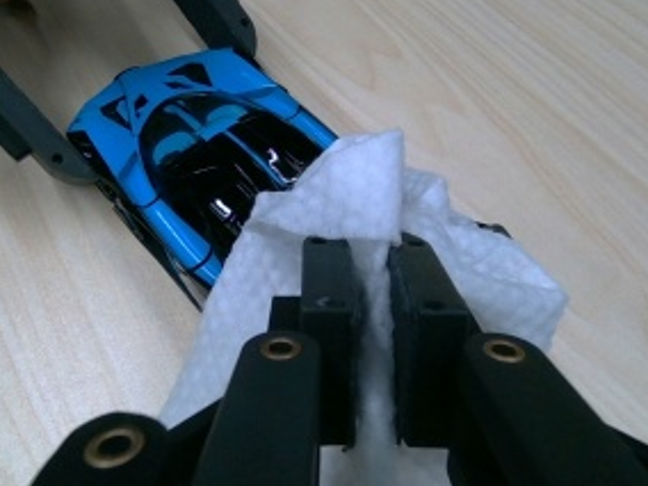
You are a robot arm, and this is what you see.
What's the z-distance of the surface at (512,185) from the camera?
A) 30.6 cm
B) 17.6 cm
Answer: B)
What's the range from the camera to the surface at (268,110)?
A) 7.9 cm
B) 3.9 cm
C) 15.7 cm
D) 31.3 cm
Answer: C)
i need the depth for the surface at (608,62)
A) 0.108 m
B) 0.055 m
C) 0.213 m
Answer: C)
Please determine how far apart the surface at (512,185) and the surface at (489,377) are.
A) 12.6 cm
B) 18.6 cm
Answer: A)
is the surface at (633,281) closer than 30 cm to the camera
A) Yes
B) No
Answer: A)
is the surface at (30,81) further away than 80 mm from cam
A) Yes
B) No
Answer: A)
